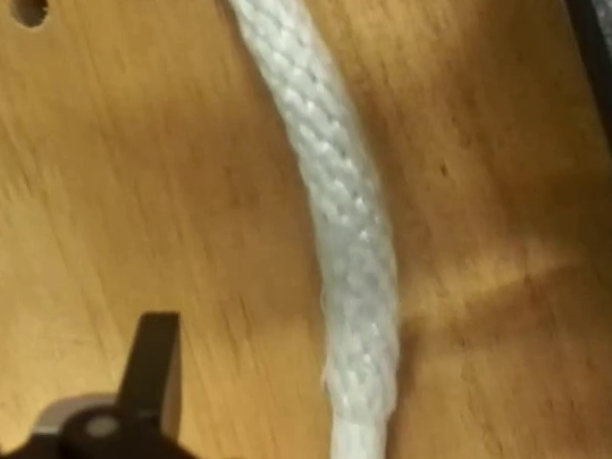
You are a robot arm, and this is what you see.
* **point x=537, y=238 z distance from camera:** 21 centimeters
* **distance from point x=354, y=192 to point x=513, y=252:** 5 centimeters
* **point x=303, y=449 observed depth:** 22 centimeters
* **Euclidean point x=303, y=449–point x=451, y=369:** 4 centimeters
